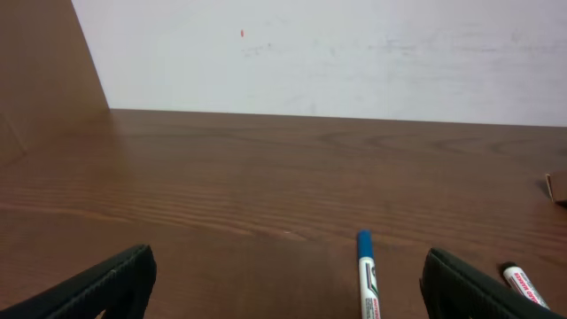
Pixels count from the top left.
Relative to where the gripper currently aims, the blue-capped marker lies 7.3 cm right and 13.8 cm down.
The along-axis distance from the fingertips to the blue-capped marker works out to 10.4 cm.
